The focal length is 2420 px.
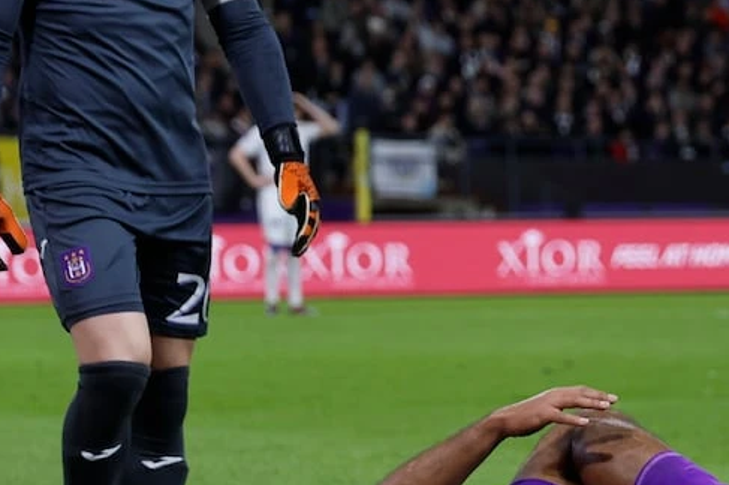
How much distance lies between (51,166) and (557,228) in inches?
916

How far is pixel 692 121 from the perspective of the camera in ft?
120

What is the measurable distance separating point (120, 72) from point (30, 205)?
0.40 m

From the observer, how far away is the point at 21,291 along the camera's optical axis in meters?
26.2

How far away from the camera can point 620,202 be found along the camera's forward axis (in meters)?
30.5

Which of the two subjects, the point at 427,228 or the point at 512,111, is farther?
the point at 512,111

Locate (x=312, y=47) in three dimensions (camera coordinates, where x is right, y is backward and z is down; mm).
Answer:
(-760, -35573, -2853)

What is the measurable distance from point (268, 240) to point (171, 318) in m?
18.0

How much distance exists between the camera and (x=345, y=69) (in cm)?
3598

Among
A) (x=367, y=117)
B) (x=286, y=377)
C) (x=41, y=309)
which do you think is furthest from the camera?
(x=367, y=117)

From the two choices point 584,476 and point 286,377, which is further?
point 286,377

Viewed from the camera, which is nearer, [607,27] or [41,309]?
[41,309]

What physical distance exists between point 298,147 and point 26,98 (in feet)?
2.26

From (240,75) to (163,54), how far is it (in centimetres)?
27

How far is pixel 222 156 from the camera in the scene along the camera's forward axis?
98.7 feet

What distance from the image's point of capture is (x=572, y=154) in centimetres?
3053

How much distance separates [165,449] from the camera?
20.7ft

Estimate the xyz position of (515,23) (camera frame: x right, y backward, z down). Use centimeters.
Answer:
(242, -3878, -351)

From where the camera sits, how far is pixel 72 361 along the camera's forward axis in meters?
17.5

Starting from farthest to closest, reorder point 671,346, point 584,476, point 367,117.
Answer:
point 367,117 > point 671,346 > point 584,476

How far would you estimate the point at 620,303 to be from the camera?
84.4ft

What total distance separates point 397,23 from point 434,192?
8.88 meters

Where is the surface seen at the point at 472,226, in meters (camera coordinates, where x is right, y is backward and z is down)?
(1.27, -28.56, -0.19)
